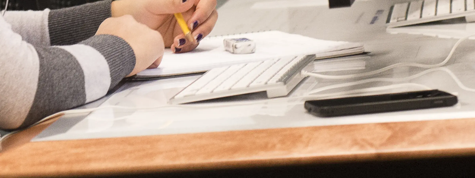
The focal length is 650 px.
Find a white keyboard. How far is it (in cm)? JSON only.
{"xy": [248, 79], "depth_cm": 65.4}
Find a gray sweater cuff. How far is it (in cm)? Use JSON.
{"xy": [114, 55], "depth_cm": 70.3}
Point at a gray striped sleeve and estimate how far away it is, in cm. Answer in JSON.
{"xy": [79, 74], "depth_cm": 64.2}
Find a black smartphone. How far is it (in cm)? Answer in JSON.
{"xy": [381, 102], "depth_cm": 53.1}
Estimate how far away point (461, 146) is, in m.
0.46
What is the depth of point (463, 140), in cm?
46.5
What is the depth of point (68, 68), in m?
0.63
